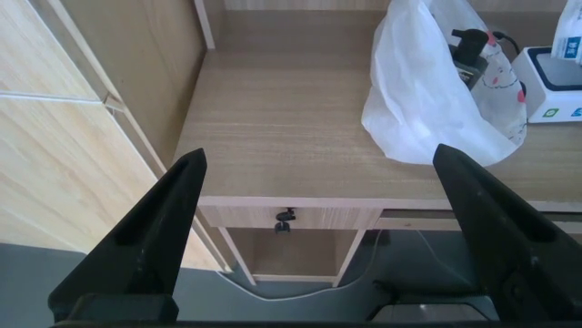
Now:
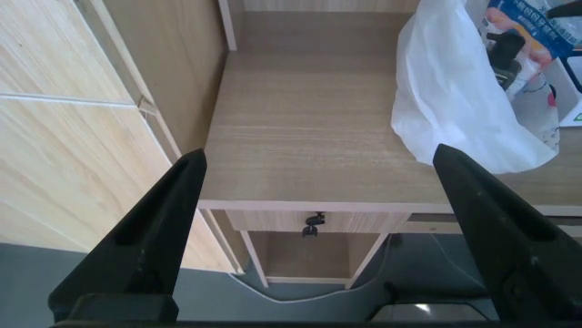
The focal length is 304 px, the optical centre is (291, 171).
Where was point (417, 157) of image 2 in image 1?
[386, 153]
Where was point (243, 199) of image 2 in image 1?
[212, 194]
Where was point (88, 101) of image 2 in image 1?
[55, 98]
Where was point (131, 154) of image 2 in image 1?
[104, 151]
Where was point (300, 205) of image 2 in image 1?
[271, 201]
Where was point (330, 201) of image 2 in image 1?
[301, 197]
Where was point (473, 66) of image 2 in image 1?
[437, 62]
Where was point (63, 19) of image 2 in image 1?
[17, 15]
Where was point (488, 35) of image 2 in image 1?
[454, 32]
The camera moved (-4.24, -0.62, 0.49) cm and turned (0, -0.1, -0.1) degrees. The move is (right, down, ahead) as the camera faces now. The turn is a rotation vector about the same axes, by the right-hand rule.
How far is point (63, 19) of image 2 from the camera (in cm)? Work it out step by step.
Same point in image 1: (17, 15)
Lens distortion: small
Without the rotation = (17, 15) rotated by (0, 0.1, 0.1) degrees = (18, 15)
Parallax in x = 18 - 63 = -45 px
Pixels from centre = 18 - 291 = -273 px
Depth = (focal length * move right - pixels from centre * move ahead) / parallax = (304 * (-4.24) - (-273) * 0.49) / (-45) = (-1288.96 - (-133.77)) / (-45) = -1155.19 / (-45) = 25.7 cm
